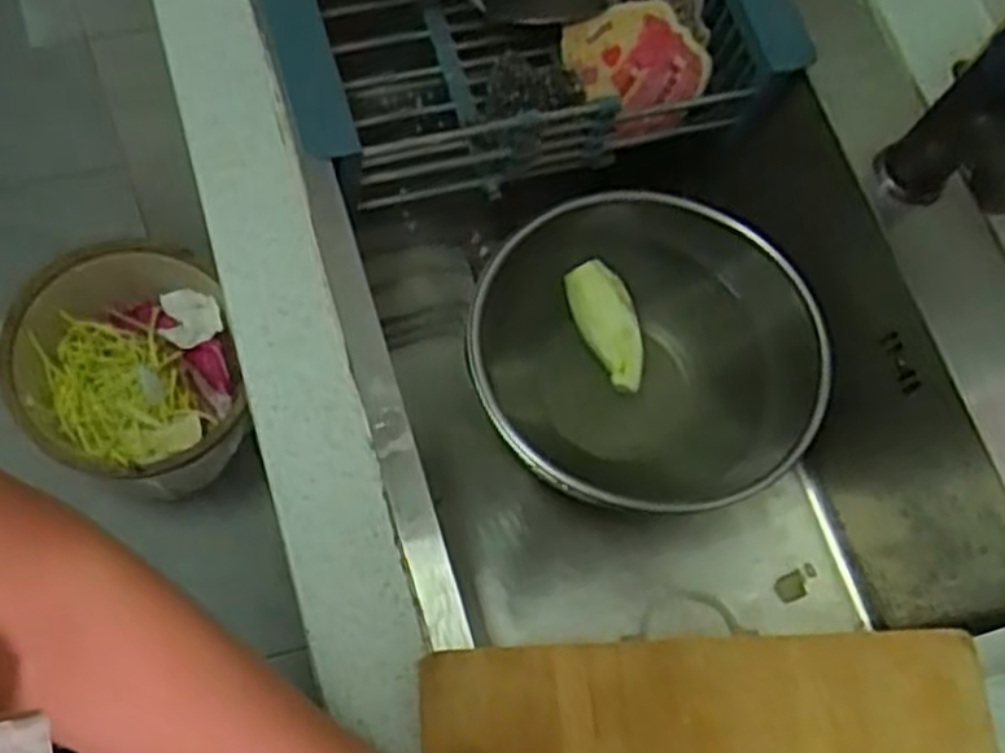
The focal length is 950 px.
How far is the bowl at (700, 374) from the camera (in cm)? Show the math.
Edges: (466, 352), (831, 352)
True span ≈ 27.9 cm
Span in the image = 831 - 466 = 365 px
Depth = focal length * true span / span in the image = 950 * 27.9 / 365 = 72.6 cm
